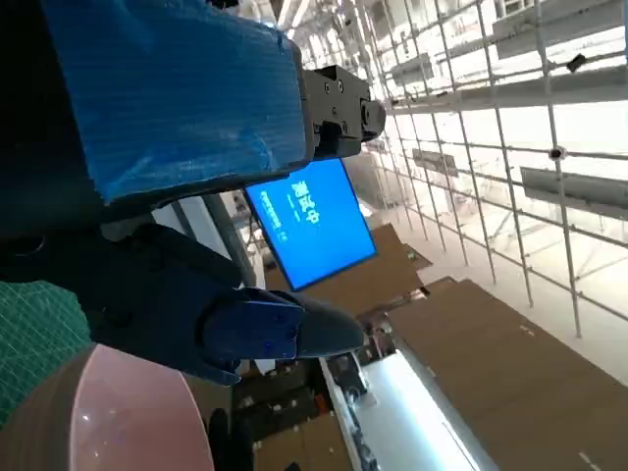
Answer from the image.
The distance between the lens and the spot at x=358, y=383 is 10ft.
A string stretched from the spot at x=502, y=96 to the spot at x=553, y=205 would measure 3ft.
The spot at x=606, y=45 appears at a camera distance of 8ft.
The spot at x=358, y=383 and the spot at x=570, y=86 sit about 9ft from each other.
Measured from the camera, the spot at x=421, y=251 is 16ft away.
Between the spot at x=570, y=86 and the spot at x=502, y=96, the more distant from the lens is the spot at x=502, y=96.
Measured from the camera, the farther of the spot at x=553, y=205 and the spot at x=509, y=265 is the spot at x=509, y=265.
